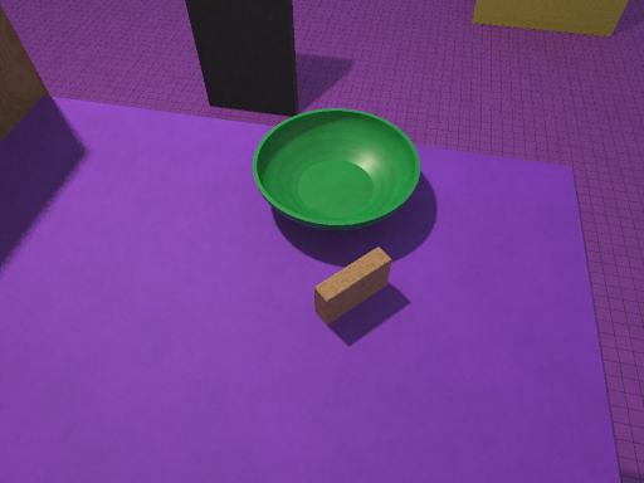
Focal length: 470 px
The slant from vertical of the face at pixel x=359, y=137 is 51 deg.
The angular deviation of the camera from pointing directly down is 37 deg.
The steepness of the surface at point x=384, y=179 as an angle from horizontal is 28 deg.
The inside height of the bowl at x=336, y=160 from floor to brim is 43 mm.
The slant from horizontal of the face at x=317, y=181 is 0 deg.
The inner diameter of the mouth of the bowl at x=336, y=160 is 185 mm.
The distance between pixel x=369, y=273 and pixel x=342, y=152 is 216 mm.
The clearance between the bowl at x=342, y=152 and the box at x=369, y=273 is 33 mm.
